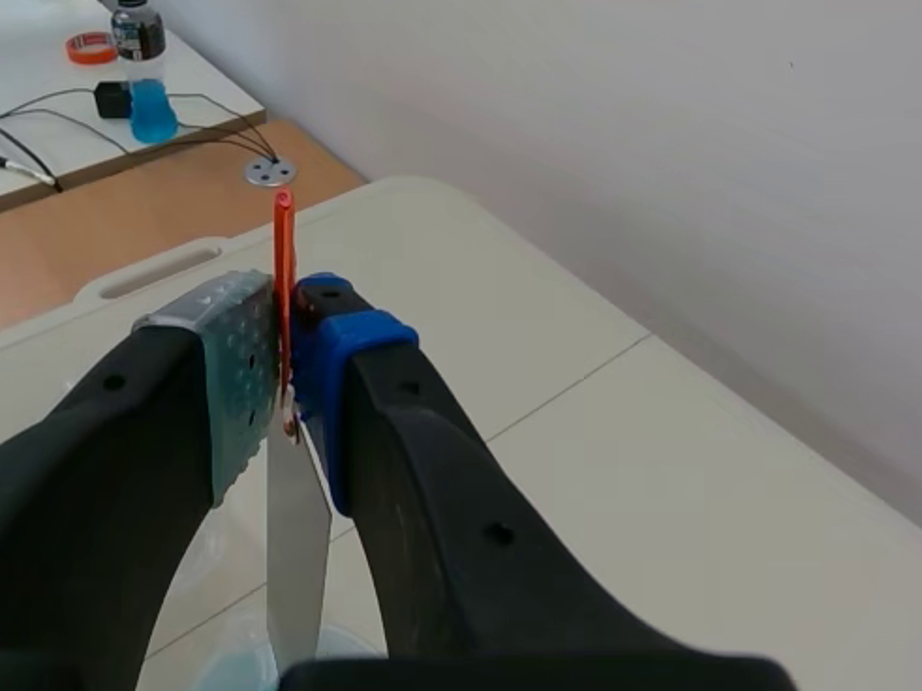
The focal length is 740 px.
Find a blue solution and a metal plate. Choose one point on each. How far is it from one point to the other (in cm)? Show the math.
Blue solution: at (153, 119), depth ≈ 109.9 cm
Metal plate: at (261, 171), depth ≈ 107.0 cm
Offset in the image plane ≈ 18.7 cm
Depth offset = 109.9 - 107.0 = 2.9 cm
Straight-line distance = √(offset in the image plane² + depth offset²) = √(18.7² + 2.9²) = 18.9 cm
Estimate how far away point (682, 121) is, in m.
0.626
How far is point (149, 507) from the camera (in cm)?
9.0
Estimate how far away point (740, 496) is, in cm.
45.9
